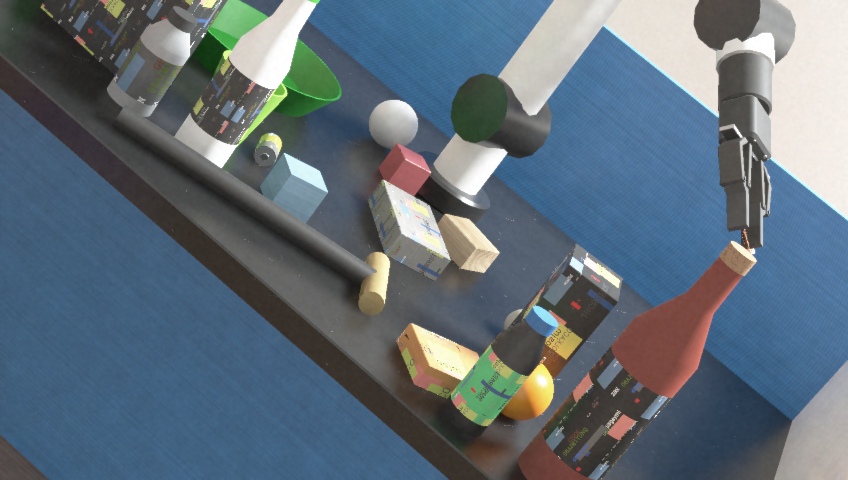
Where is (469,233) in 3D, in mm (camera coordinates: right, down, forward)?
(56, -8, 1845)

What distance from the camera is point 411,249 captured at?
171.3 cm

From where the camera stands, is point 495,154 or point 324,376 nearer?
point 495,154

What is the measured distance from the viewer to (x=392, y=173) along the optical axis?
6.287 feet

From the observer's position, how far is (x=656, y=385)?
1.400 metres

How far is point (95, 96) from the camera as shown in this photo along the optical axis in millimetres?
1564

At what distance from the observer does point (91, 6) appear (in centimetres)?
164.7

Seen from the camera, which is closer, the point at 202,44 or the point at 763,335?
the point at 202,44

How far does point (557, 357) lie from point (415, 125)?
0.551m

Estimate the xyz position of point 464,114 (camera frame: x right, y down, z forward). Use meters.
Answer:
(0.053, -0.163, 1.946)

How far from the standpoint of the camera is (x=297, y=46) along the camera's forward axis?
2.037 m

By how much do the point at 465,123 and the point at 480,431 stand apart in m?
0.591

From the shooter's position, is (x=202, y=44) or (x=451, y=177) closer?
(x=202, y=44)

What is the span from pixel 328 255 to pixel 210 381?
980 millimetres

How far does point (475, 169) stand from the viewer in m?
1.963

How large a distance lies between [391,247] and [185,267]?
839 millimetres

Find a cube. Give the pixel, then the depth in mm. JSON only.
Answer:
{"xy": [295, 187], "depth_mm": 1601}

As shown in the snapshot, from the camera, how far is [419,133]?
2.208 m
